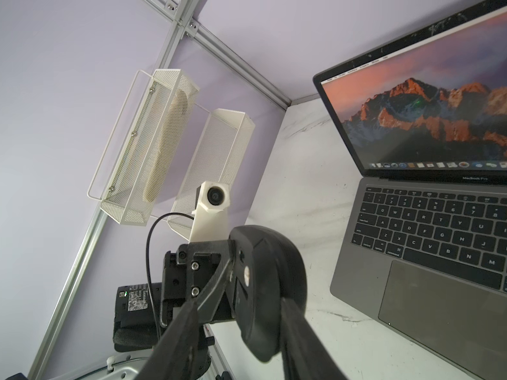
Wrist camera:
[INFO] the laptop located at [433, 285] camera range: 11.3 inches
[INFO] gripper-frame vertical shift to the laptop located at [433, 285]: 5.8 inches down
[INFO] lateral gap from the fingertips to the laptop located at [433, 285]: 10.2 inches to the right
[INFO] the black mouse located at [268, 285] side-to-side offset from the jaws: 0.6 inches to the right
